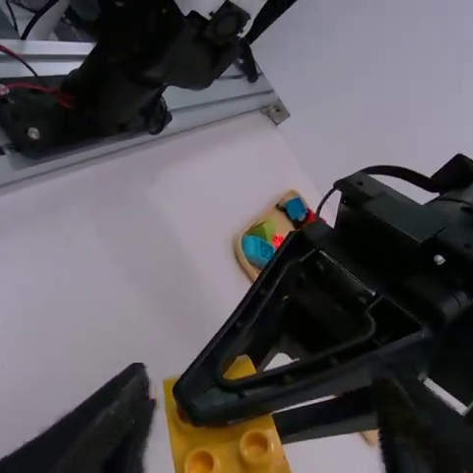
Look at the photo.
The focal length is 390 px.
<question>How far is the yellow block at column 246, row 447 from me, looking through this camera?
A) 3.0 inches
B) 4.6 inches
C) 1.9 inches
D) 7.0 inches</question>
<answer>B</answer>
<question>Lateral shift needed to align the end effector with the yellow block at column 246, row 447?</question>
<answer>left by 0.2 inches</answer>
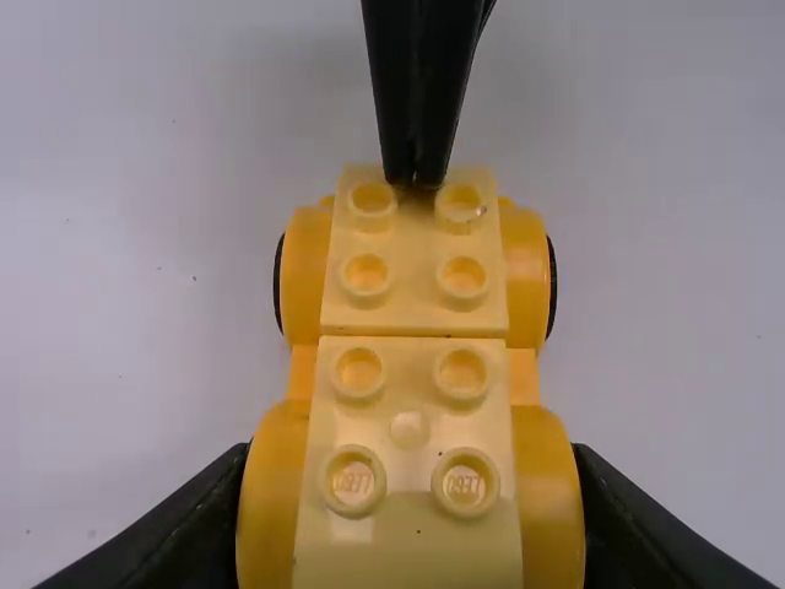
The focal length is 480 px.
<question>How far is the curved yellow block at column 548, row 485 from me, looking through this camera?
A) 5.6 inches
B) 10.5 inches
C) 3.0 inches</question>
<answer>C</answer>
<question>Lateral shift needed to align the end effector with the pale yellow block at column 390, row 515?</question>
<answer>left by 0.1 inches</answer>
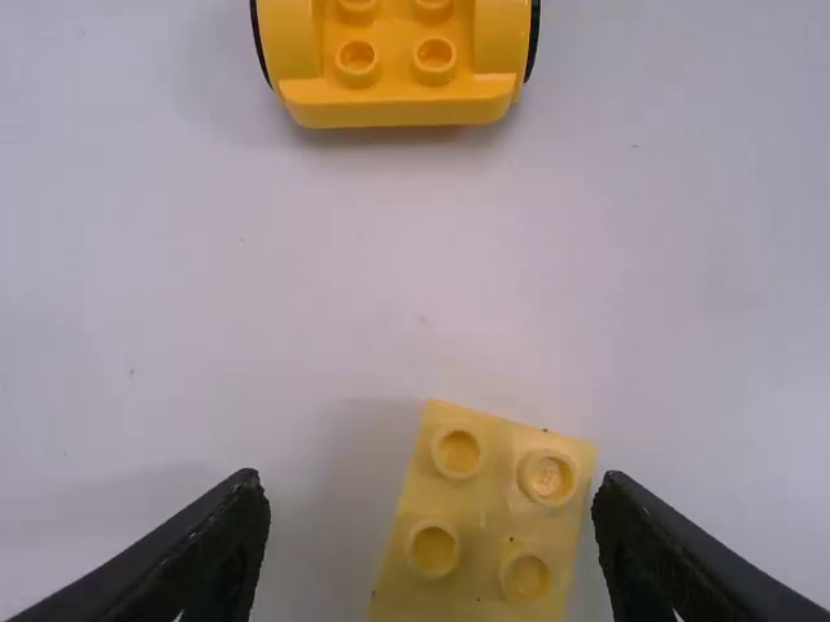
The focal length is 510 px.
<question>How far is the yellow block at column 490, row 506 from me, looking through this camera?
A) 7.1 inches
B) 4.9 inches
C) 3.4 inches</question>
<answer>C</answer>
<question>Lateral shift needed to align the end effector with the yellow block at column 490, row 506?</question>
<answer>right by 0.4 inches</answer>
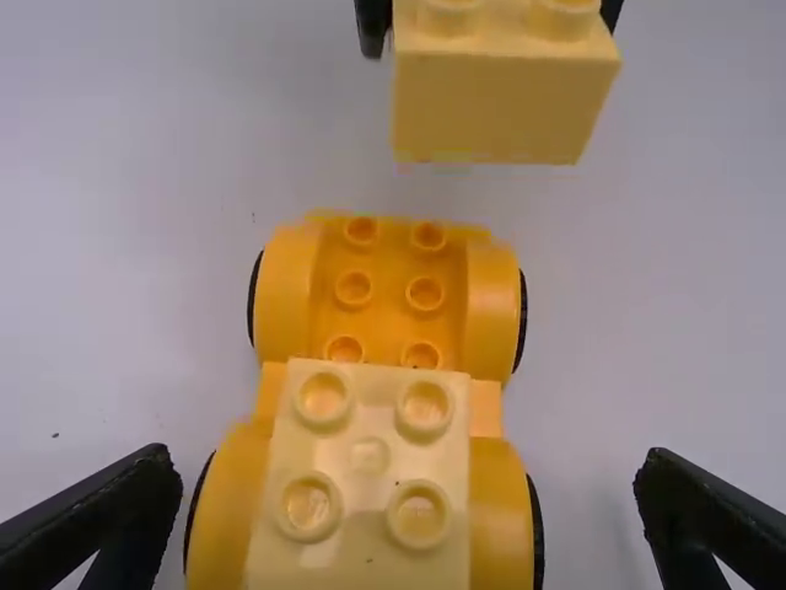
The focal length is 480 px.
<question>How far is the block at column 364, row 509 from me, looking through this camera?
A) 5.8 inches
B) 2.8 inches
C) 11.9 inches</question>
<answer>B</answer>
<question>Lateral shift needed to align the end effector with the dark wheel at column 200, row 482?
A) left by 1.4 inches
B) right by 1.4 inches</question>
<answer>A</answer>
